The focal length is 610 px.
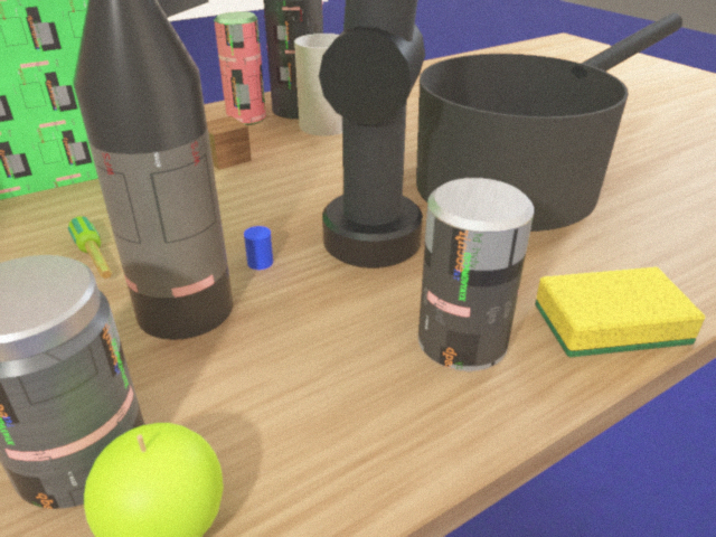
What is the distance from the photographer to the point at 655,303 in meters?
0.45

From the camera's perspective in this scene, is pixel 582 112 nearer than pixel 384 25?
No

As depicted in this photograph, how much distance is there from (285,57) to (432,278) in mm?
495

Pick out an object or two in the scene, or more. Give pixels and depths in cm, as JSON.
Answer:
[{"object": "sponge", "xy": [616, 311], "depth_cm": 43.8}, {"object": "cube", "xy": [228, 142], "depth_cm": 68.7}, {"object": "screwdriver", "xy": [88, 243], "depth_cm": 53.7}, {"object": "cylinder", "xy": [258, 247], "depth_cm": 51.7}]

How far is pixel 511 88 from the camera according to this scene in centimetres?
69.6

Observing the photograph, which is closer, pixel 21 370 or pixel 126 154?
pixel 21 370

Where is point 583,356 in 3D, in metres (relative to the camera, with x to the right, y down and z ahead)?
(0.163, 0.064, 0.438)

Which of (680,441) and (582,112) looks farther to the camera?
(680,441)

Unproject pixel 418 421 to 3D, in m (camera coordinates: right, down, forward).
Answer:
(0.039, 0.098, 0.390)

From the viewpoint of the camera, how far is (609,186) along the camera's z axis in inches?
26.07

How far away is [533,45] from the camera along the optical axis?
3.738 ft

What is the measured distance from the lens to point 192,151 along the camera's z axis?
1.272 ft

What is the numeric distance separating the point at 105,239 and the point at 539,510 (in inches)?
40.87

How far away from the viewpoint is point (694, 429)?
4.612ft

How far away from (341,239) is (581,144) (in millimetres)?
229

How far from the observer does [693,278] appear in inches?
20.49

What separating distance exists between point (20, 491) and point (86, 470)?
0.04 m

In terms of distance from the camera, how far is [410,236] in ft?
1.72
